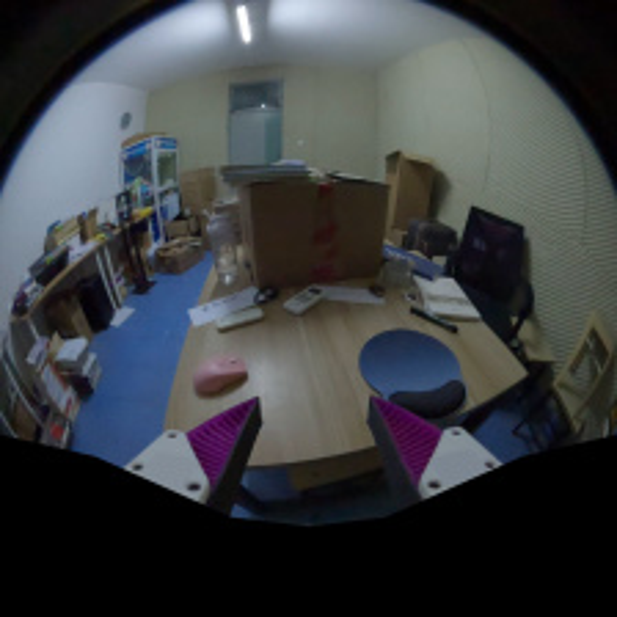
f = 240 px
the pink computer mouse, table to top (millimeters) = 25
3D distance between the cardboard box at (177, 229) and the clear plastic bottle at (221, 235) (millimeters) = 2792
